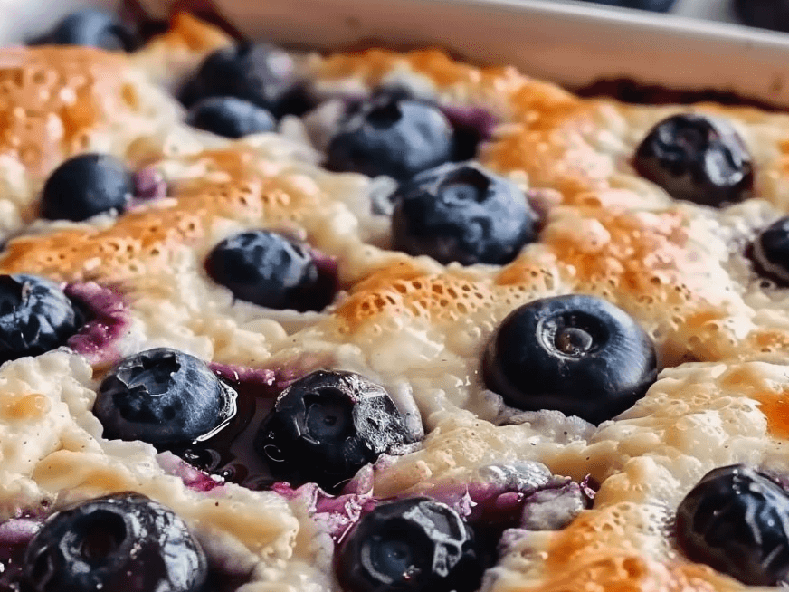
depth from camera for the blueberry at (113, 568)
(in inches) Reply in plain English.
8 in from the camera.
